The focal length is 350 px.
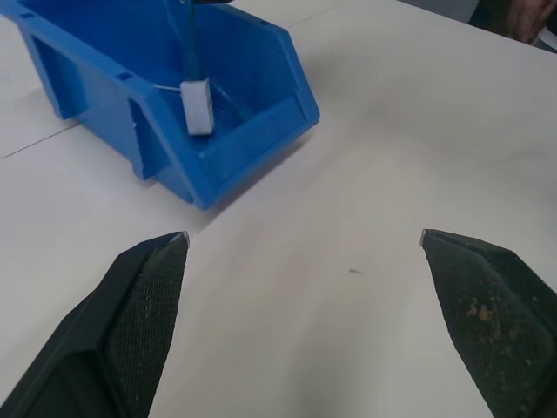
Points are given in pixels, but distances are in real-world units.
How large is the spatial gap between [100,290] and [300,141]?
0.787ft

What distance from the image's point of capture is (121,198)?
225 millimetres

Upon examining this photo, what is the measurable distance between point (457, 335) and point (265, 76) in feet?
0.725

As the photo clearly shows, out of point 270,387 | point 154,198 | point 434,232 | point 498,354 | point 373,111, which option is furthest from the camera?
point 373,111

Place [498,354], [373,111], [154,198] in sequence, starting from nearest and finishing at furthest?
[498,354] → [154,198] → [373,111]

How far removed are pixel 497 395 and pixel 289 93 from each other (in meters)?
0.218

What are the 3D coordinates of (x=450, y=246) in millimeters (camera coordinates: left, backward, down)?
(-45, -88, 9)

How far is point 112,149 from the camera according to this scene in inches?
9.82

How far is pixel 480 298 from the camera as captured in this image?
74 millimetres

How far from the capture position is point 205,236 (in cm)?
21.5

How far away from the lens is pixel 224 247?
0.210 meters

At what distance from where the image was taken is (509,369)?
0.065 m

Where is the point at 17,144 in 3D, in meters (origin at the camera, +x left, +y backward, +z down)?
(0.188, -0.244, -0.047)

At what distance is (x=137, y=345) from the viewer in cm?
6.6

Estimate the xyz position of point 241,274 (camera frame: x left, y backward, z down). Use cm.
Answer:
(2.1, -19.8, 3.7)

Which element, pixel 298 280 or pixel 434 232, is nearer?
pixel 434 232

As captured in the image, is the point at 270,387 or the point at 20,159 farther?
the point at 20,159

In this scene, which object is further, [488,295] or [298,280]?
[298,280]

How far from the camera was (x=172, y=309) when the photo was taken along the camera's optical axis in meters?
0.088

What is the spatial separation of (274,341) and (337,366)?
3.2cm

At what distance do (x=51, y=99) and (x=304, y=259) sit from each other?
0.202m

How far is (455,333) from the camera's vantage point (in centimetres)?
8.4

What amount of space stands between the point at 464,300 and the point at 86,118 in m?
0.255
